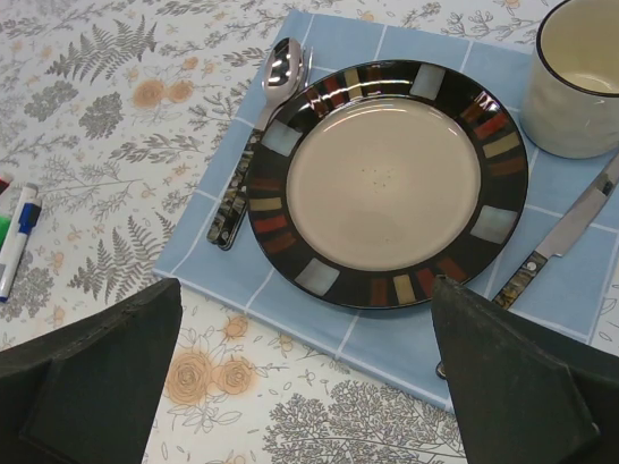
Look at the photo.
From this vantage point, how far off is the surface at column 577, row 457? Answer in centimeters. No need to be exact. 7 cm
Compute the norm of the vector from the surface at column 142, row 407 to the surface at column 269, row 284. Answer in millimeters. 252 mm
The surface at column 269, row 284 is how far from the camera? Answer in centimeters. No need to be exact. 37 cm
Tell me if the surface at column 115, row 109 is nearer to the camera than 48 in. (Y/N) Y
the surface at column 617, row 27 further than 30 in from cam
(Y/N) N
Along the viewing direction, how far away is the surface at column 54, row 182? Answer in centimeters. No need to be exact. 48 cm
